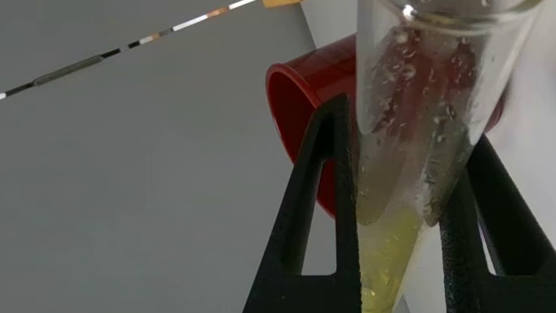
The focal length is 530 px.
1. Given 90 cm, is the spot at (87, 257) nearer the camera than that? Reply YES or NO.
YES
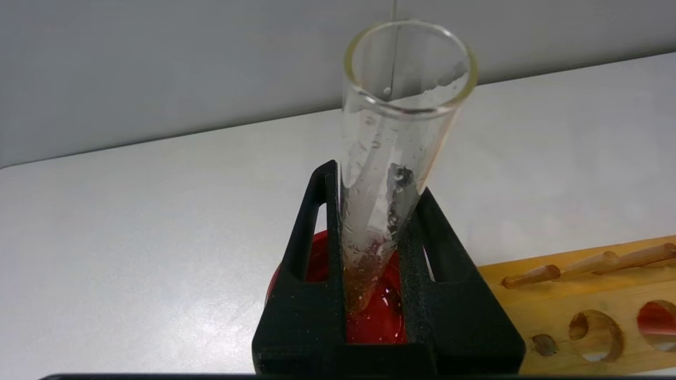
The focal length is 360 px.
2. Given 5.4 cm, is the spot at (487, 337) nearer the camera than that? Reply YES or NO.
NO
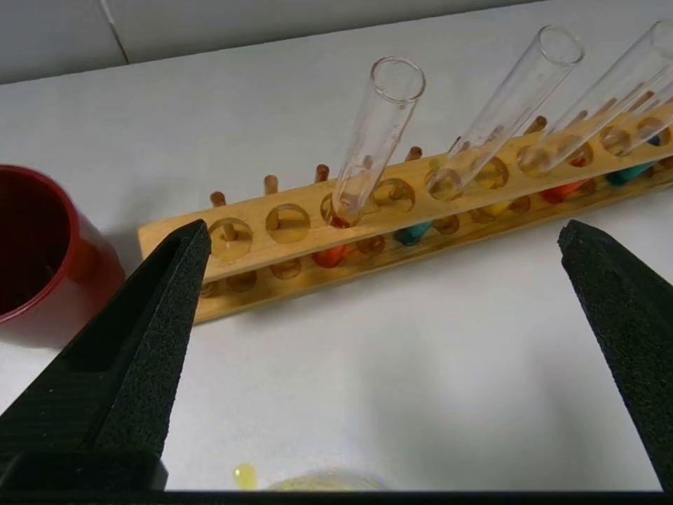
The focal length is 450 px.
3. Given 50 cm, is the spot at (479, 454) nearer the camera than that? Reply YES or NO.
YES
